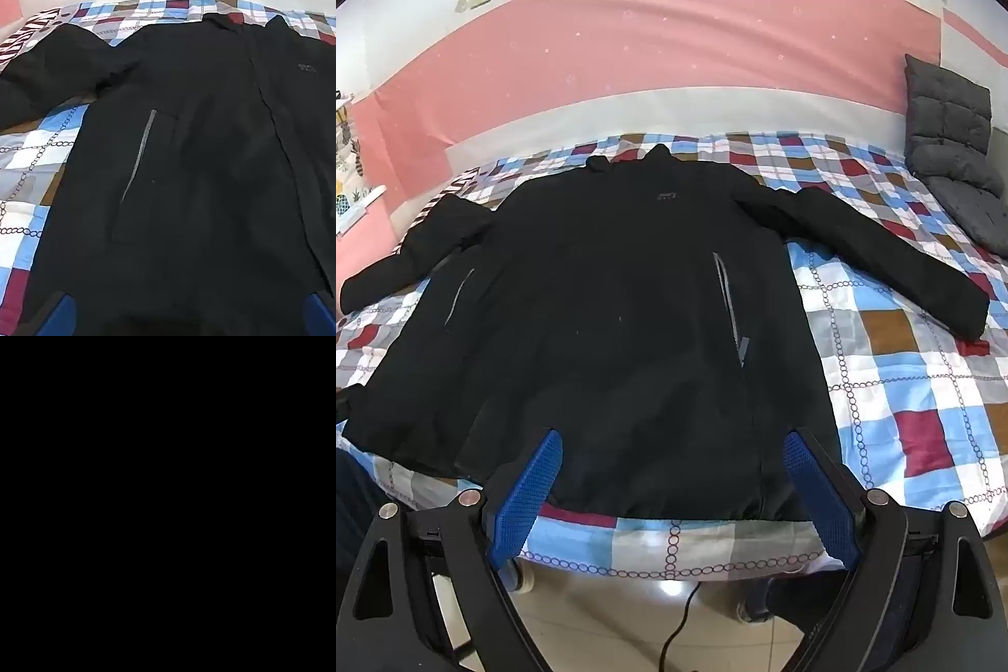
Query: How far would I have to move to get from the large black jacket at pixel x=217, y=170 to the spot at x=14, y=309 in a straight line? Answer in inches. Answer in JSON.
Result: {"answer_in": 9.4}
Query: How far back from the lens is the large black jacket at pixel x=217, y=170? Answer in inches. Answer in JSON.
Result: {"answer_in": 11.2}
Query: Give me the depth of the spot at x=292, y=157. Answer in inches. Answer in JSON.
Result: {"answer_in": 11.0}
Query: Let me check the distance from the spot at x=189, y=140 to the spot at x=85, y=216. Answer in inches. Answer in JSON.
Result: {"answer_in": 5.6}
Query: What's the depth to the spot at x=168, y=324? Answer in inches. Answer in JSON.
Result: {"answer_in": 7.1}
